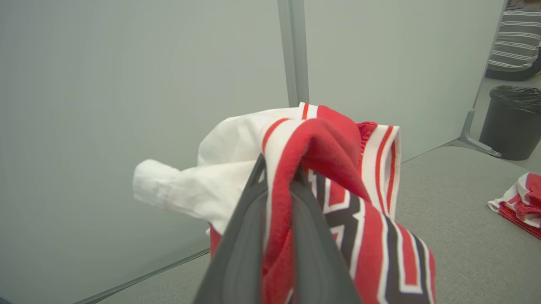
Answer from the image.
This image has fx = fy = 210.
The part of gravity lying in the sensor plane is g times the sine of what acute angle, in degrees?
64
